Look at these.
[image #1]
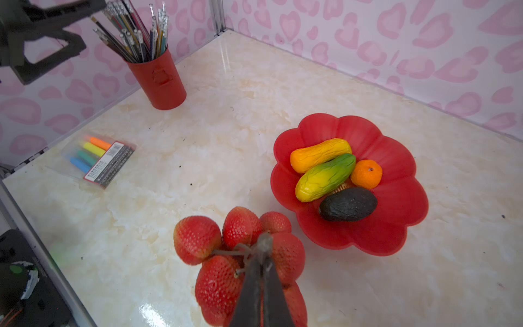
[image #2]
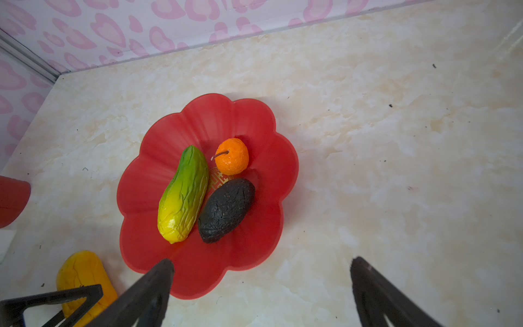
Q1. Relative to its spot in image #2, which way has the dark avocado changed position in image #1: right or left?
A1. right

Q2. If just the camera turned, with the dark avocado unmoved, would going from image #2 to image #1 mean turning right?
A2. no

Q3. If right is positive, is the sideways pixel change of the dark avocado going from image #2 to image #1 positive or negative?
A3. positive

